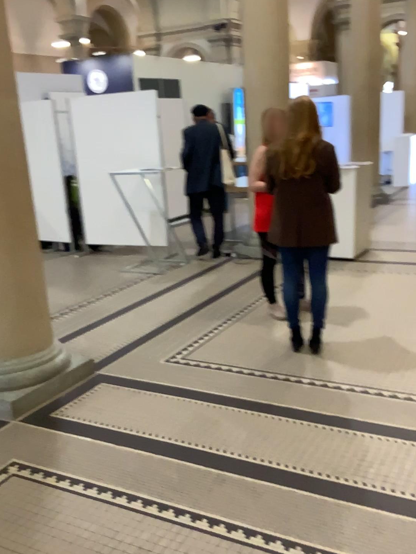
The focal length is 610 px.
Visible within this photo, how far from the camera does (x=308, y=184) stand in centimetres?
384

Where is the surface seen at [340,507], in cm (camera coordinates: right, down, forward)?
(54, 94, 247)

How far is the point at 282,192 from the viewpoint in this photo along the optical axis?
3918 mm

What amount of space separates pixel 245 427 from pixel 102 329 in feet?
6.32

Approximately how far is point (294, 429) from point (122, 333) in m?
1.96

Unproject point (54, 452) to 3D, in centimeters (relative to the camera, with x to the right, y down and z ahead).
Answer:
(-77, 88, 303)

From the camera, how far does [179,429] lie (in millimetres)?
3202

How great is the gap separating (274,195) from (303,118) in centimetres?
50

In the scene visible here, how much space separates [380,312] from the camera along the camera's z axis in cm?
483

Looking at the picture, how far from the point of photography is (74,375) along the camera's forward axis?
12.8 feet

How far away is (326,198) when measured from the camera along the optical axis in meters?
3.90

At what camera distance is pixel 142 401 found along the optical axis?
3.56 meters

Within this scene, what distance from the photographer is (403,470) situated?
272 centimetres

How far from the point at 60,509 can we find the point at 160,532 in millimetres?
477

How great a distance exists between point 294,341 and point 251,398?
85 cm

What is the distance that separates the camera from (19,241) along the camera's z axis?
352 cm

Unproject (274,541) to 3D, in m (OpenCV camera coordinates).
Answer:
(0.25, 1.01, 2.30)
